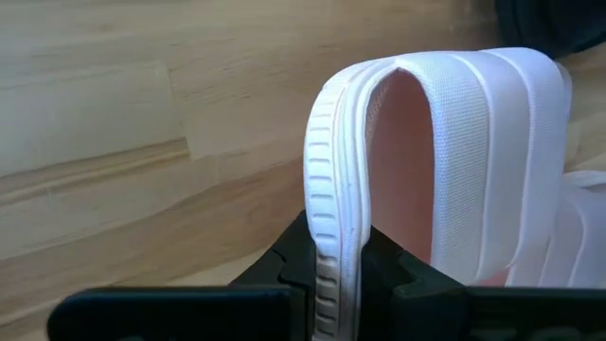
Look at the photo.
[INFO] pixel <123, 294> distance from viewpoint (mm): 34
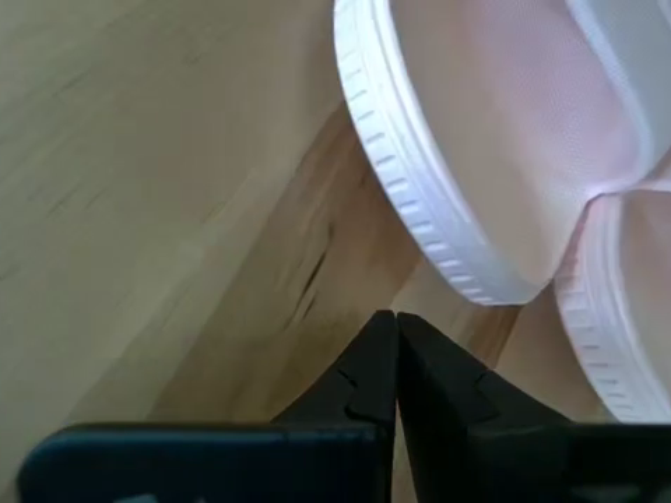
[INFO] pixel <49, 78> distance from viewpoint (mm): 81
